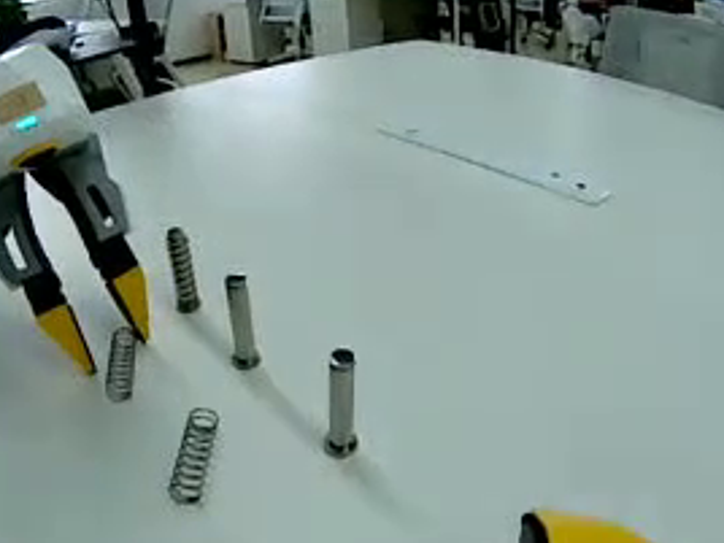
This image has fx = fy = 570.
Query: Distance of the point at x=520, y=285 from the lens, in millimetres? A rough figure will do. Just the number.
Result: 403
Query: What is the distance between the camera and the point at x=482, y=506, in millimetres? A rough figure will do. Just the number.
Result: 244
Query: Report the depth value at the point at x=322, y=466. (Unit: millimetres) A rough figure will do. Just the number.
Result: 265
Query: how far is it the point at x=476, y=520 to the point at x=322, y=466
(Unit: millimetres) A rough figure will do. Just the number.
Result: 79
